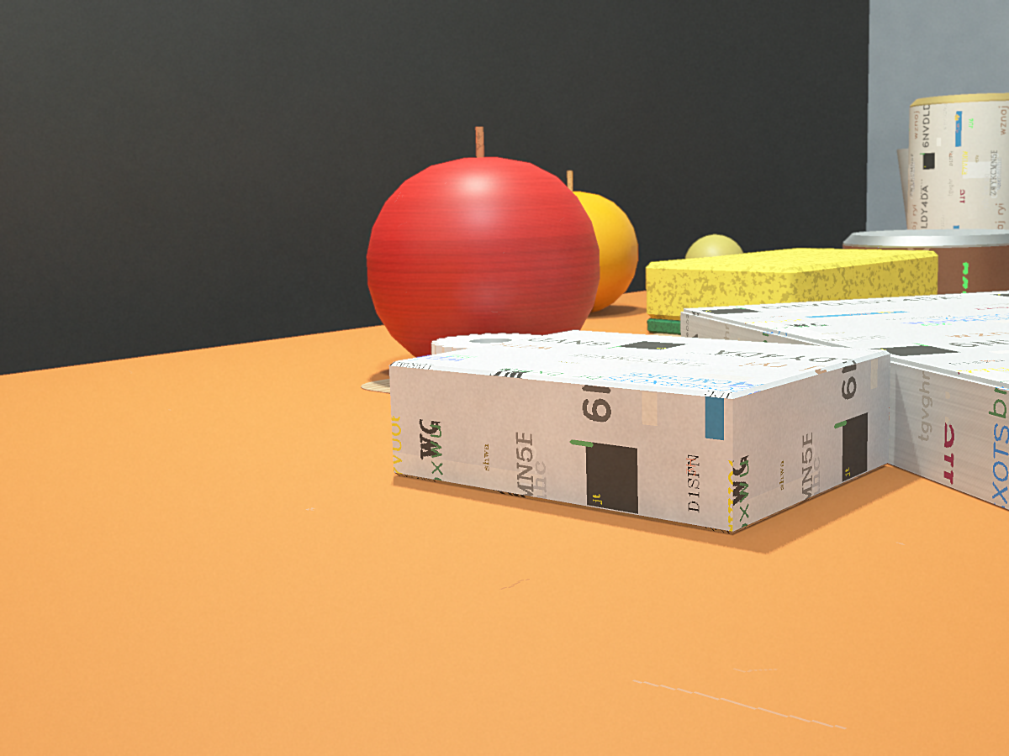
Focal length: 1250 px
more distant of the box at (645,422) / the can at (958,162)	The can.
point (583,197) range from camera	59.4 cm.
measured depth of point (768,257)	53.8 cm.
